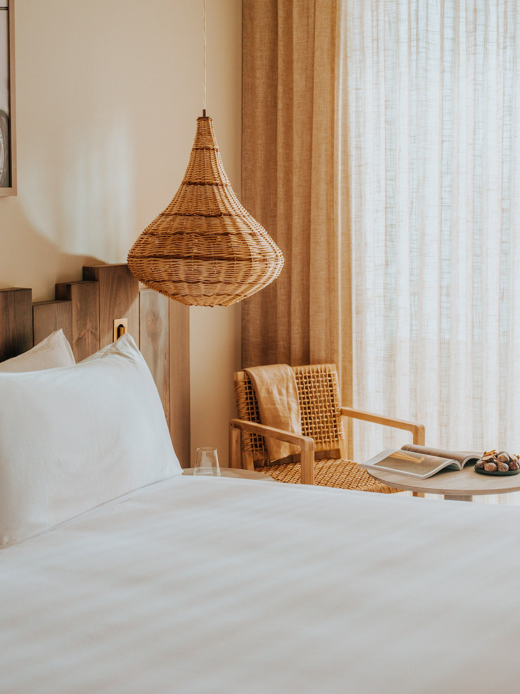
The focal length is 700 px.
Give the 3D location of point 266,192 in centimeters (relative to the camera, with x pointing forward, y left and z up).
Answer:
(327, -3, 72)

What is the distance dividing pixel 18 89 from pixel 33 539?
4.37 feet

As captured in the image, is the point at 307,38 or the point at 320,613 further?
the point at 307,38

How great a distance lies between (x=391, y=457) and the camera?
2.45m

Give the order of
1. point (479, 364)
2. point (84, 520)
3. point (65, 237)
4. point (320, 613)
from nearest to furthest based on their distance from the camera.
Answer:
point (320, 613), point (84, 520), point (65, 237), point (479, 364)

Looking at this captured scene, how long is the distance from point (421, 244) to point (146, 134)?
1207 millimetres

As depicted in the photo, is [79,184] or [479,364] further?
[479,364]

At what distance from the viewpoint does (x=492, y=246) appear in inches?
112

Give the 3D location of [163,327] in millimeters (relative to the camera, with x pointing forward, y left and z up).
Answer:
(2684, 369, 76)

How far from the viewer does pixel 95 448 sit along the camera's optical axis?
1562 mm

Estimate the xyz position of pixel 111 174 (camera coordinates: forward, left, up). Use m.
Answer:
(2.49, 0.53, 0.61)

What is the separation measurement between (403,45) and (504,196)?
0.77 m

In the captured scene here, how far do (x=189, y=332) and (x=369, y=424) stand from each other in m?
0.90

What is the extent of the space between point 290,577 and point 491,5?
2.47m

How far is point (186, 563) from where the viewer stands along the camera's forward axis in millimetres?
1318

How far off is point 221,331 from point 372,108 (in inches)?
46.5

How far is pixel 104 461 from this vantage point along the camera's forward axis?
62.5 inches

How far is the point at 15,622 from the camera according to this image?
3.59 ft

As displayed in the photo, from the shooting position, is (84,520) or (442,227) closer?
(84,520)

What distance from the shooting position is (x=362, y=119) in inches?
119

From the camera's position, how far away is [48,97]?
2.16 meters

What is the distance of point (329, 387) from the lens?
10.1 ft

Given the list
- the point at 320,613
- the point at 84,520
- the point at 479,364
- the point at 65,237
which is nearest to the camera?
the point at 320,613
